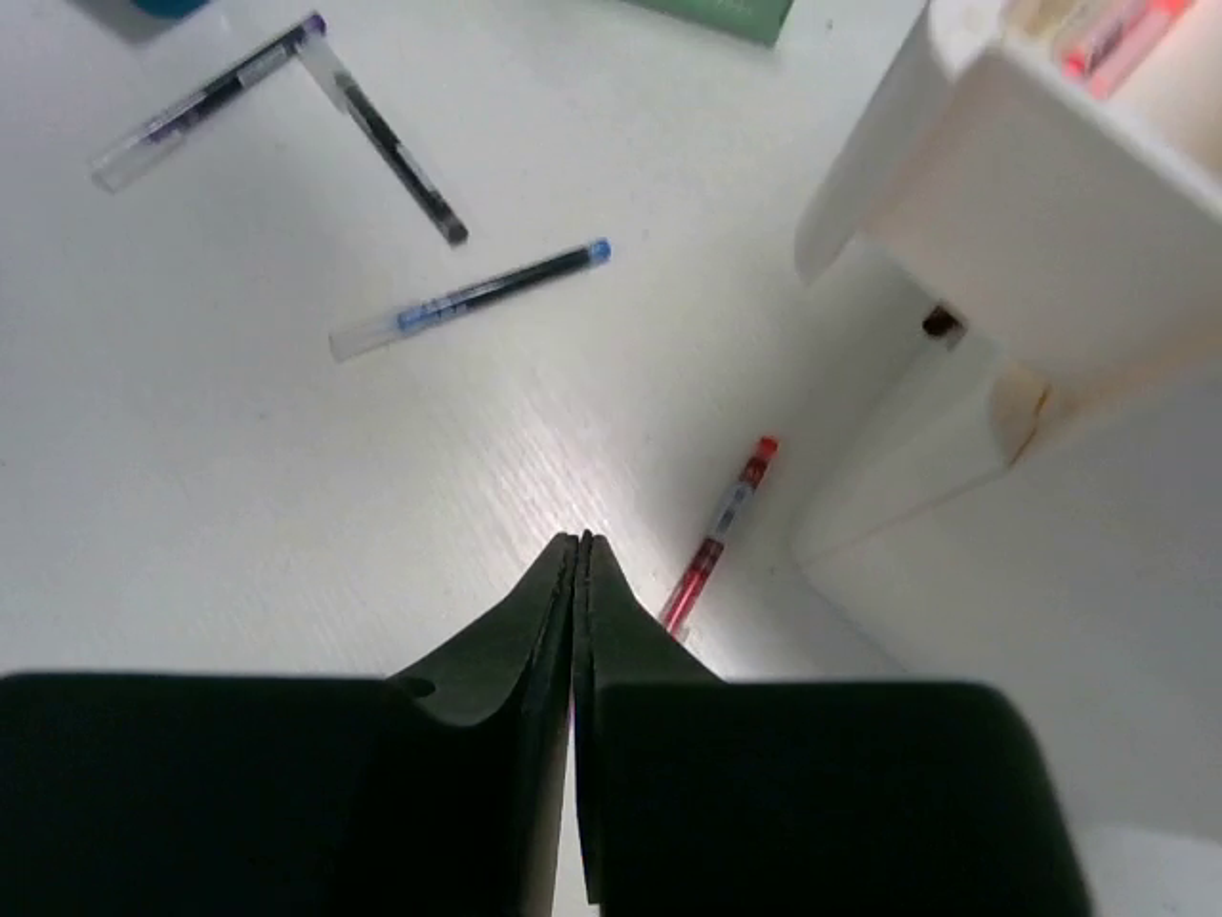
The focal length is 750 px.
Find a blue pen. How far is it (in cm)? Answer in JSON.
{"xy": [375, 333], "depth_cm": 34.8}
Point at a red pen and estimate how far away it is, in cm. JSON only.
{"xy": [694, 581], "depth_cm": 32.8}
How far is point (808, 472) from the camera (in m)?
0.359
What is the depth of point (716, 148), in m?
0.411
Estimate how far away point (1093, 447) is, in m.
0.179
